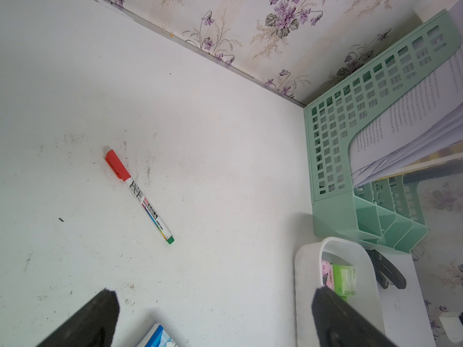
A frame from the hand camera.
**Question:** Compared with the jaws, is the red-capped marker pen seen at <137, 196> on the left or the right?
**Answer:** left

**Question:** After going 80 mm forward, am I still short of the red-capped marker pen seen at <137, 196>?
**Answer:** yes

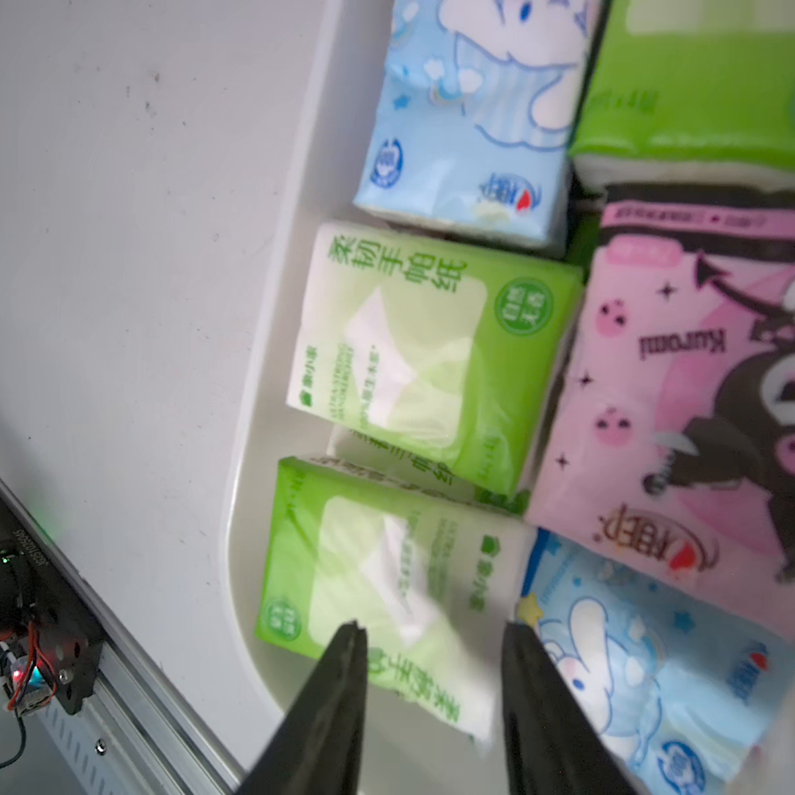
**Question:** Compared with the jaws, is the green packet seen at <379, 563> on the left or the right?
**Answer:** left

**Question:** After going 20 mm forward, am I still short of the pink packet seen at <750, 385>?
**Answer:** no

